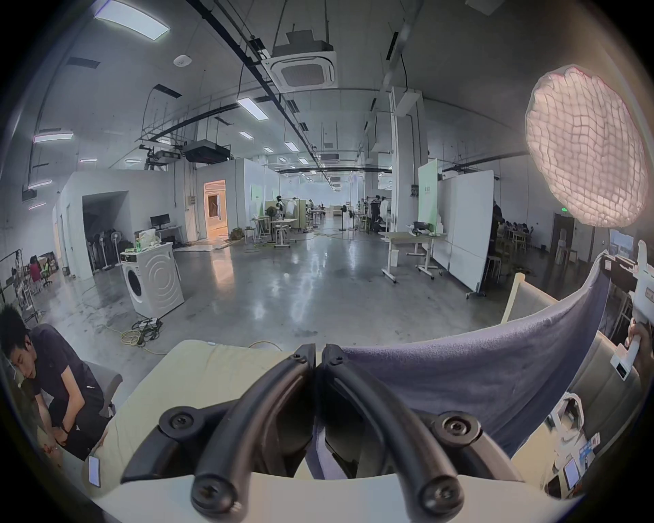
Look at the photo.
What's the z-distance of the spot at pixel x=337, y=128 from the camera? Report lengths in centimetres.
603.9 cm
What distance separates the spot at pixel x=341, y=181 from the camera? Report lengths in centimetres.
653.6 cm
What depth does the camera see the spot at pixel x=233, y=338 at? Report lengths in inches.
64.5 in
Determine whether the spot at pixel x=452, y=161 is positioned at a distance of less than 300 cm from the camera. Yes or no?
no
